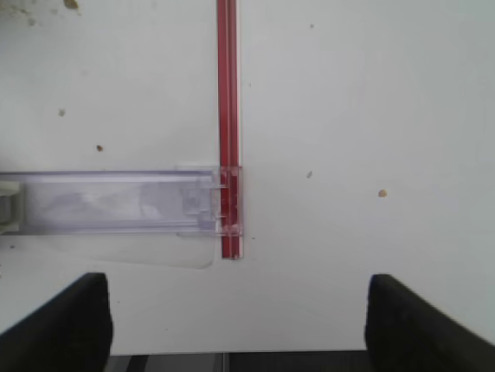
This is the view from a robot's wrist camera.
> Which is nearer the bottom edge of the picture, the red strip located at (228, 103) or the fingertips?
the fingertips
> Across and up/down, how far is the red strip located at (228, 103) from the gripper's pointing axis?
0.5 cm left; 3.4 cm up
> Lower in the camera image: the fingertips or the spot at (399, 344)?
the spot at (399, 344)
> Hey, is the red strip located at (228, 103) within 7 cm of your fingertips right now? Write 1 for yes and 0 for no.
0
